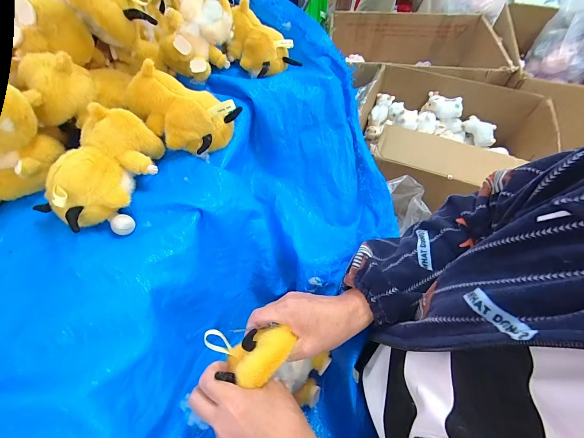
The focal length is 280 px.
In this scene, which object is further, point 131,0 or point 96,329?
point 131,0

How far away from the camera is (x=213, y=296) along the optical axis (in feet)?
1.236

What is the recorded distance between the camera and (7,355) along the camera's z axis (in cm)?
25.1

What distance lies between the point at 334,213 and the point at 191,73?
1.114ft

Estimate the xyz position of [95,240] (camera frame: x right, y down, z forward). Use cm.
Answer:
(-22.4, 2.4, 31.7)

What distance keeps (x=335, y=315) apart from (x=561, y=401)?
173mm

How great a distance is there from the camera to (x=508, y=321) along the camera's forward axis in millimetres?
187

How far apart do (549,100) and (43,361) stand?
134.5 cm

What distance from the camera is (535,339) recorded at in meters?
0.160

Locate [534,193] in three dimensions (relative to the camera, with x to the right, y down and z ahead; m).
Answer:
(0.200, -0.021, 0.230)

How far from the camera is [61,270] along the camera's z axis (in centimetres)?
29.6

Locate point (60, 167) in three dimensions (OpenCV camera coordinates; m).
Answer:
(-0.245, -0.054, 0.294)

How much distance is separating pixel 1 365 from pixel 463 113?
129.1 cm

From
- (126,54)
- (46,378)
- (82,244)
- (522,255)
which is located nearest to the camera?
(522,255)

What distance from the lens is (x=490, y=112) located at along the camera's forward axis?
99.6 cm

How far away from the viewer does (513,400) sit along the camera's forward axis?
173mm

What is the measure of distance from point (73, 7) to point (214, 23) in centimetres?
19.5

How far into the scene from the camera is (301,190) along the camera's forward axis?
0.523 m

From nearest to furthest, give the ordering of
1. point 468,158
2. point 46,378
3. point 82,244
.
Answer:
point 46,378 → point 82,244 → point 468,158

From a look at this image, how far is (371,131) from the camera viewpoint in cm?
110.2

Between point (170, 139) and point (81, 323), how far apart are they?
0.783 ft

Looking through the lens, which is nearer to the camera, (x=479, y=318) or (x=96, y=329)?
(x=479, y=318)

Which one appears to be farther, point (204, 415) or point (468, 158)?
point (468, 158)
